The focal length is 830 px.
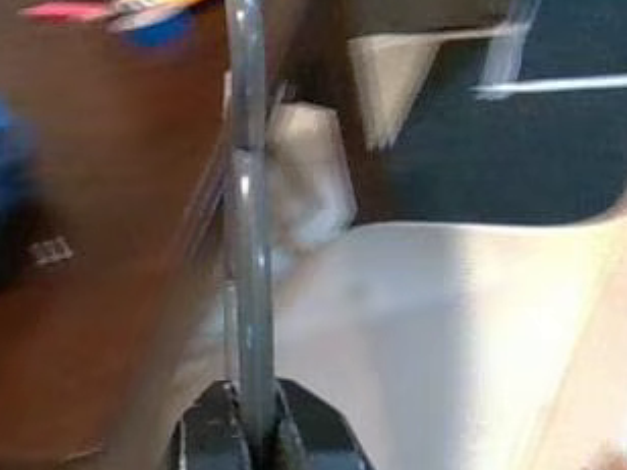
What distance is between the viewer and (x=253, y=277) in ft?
0.339

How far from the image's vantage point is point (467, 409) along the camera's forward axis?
27.59 inches

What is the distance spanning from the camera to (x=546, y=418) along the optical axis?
2.075 feet

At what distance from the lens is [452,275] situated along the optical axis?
2.727ft

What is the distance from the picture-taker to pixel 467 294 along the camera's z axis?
2.639 ft

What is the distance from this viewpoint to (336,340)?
808 mm

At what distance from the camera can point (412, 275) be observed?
2.776 feet

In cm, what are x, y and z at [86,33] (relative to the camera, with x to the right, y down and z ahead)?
(-22.5, -20.0, 80.5)

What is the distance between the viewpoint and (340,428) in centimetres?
9.1

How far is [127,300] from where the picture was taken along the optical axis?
40.2cm
